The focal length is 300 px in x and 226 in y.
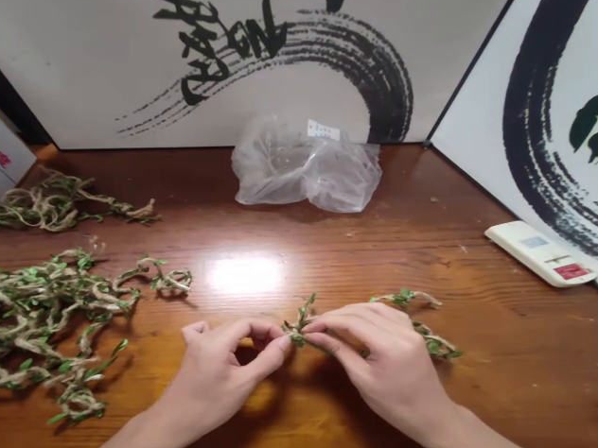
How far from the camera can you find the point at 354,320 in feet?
0.719

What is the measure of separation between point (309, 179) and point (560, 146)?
0.988 feet

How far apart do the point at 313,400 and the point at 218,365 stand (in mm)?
112

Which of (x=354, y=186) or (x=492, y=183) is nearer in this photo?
(x=354, y=186)

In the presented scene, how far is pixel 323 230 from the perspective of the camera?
1.361 feet

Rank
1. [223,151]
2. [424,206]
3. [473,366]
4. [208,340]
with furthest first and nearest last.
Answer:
[223,151], [424,206], [473,366], [208,340]

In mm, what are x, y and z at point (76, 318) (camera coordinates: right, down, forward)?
(-233, 129, 271)

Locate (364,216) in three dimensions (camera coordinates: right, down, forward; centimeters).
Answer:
(9.3, -1.2, 45.1)

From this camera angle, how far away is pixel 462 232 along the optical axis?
441 millimetres

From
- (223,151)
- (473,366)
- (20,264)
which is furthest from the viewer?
(223,151)

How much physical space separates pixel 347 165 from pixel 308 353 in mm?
326

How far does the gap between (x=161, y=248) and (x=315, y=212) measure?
0.224 m

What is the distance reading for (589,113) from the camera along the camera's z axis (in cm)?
39.4

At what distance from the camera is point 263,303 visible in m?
0.304

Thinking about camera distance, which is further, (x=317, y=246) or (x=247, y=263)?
(x=317, y=246)

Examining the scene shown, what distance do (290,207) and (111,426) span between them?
0.384 metres

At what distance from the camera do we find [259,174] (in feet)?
1.541

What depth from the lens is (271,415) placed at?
22.0 cm

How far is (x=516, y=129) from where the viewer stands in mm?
480

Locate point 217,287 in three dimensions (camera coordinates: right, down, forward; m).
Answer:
(-0.092, 0.093, 0.316)

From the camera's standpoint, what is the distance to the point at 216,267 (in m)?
0.337

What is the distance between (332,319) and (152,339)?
0.182 m

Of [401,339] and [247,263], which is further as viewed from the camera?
[247,263]
